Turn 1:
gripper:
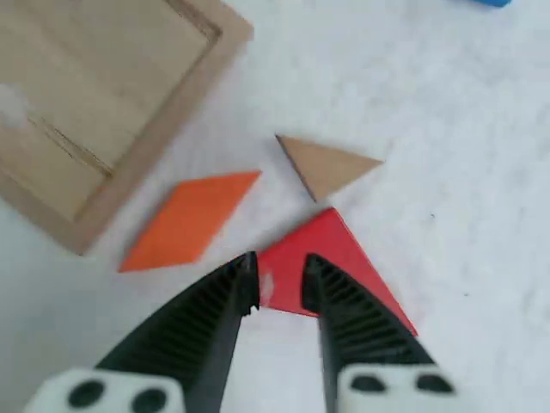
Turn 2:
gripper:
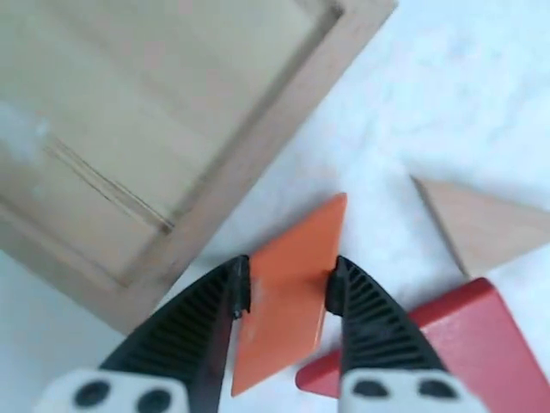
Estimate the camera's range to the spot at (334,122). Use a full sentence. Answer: The z-distance from the camera to the spot at (334,122) is 121 millimeters.
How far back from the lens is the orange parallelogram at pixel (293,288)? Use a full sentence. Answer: The depth of the orange parallelogram at pixel (293,288) is 123 millimeters.
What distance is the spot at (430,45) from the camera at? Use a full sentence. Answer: The distance from the camera to the spot at (430,45) comes out to 115 millimeters.
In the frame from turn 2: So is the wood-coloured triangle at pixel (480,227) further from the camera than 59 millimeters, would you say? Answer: Yes
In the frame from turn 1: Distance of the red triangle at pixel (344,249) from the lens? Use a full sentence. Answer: The camera sees the red triangle at pixel (344,249) at a depth of 183 millimeters.
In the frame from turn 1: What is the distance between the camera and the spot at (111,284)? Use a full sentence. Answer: The spot at (111,284) is at a depth of 183 millimeters.
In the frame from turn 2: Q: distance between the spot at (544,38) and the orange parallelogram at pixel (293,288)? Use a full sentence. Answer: The straight-line distance between the spot at (544,38) and the orange parallelogram at pixel (293,288) is 105 millimeters.
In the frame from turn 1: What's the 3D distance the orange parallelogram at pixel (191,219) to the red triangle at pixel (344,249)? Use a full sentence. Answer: The distance separating the orange parallelogram at pixel (191,219) and the red triangle at pixel (344,249) is roughly 73 millimeters.
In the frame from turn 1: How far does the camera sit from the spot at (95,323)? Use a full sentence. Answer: The range from the camera to the spot at (95,323) is 183 millimeters.
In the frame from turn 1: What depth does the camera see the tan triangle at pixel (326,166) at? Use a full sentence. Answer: The depth at the tan triangle at pixel (326,166) is 183 millimeters.
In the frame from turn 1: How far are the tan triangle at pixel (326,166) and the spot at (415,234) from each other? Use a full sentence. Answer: The direct distance between the tan triangle at pixel (326,166) and the spot at (415,234) works out to 55 millimeters.
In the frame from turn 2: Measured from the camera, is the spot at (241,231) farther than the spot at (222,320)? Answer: Yes
